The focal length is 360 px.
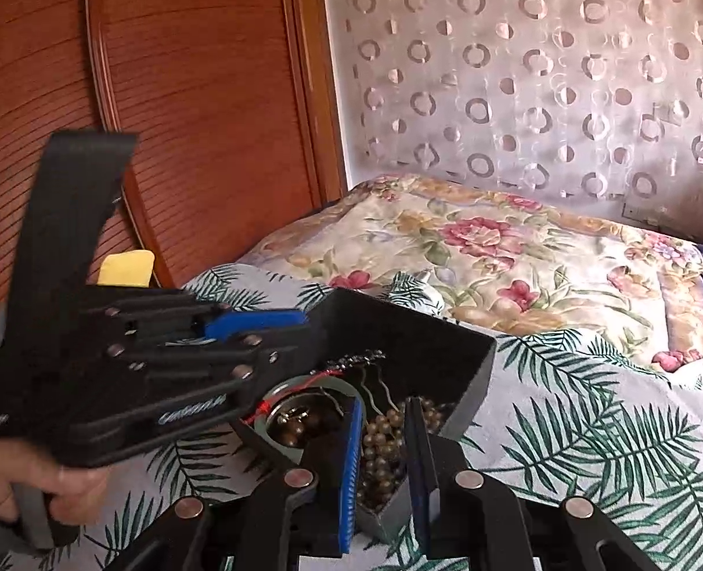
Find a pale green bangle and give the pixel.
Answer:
(301, 386)

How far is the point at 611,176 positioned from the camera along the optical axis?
4.748 feet

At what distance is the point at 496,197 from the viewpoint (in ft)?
4.06

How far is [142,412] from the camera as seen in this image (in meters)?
0.09

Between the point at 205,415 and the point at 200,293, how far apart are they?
34.2cm

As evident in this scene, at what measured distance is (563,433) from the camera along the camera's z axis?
192 millimetres

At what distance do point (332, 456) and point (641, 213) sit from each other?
2.09 metres

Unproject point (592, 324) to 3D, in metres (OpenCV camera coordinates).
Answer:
(0.512, 0.072, 0.636)

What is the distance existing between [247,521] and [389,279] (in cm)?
82.0

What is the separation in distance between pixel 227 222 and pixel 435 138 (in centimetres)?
139.4

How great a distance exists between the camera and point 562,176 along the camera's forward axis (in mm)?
1621

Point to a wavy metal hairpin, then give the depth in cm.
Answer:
(370,391), 23.4 cm

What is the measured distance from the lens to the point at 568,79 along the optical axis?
52.35 inches

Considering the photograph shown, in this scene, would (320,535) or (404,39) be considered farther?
(404,39)

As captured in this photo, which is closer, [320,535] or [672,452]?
[320,535]

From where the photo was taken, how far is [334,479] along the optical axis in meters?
0.08

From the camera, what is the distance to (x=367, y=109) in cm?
205.1

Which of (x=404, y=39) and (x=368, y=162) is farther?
(x=368, y=162)

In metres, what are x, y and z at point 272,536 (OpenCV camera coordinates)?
(-0.017, 0.048, 0.056)
